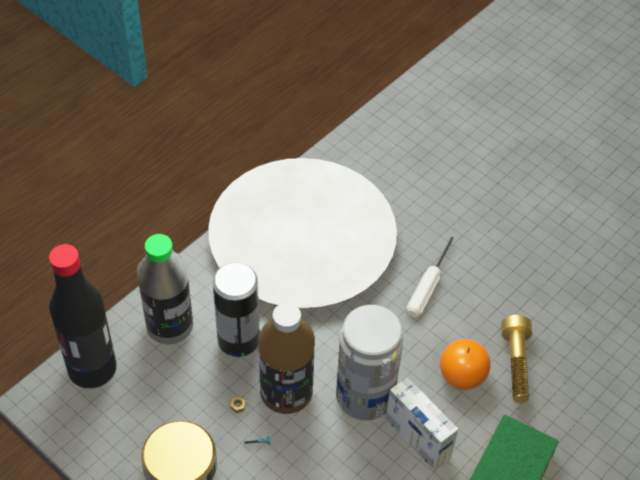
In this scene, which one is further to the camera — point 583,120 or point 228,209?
point 583,120

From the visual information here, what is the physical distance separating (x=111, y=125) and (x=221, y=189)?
298 mm

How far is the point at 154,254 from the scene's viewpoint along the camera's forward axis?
1.33 metres

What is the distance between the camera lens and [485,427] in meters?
1.39

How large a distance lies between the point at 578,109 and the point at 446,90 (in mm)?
195

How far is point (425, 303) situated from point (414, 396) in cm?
18.2

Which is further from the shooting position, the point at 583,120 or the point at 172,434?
the point at 583,120

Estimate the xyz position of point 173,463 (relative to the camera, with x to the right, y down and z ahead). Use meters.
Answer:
(-0.165, 0.252, 1.317)

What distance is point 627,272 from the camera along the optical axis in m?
1.54

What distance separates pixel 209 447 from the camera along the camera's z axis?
1.33 meters

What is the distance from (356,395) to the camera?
4.418 ft

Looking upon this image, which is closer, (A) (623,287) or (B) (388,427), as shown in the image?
(B) (388,427)

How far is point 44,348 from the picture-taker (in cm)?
215.6

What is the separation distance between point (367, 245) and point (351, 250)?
0.02m

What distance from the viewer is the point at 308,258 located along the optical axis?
5.027 feet

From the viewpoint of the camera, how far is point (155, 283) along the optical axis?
135.5 cm

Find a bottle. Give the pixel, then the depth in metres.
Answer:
(80, 322), 1.300 metres

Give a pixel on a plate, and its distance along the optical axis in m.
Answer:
[304,231], 1.559 m

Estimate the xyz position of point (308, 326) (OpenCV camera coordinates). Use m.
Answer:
(-0.013, 0.098, 1.325)
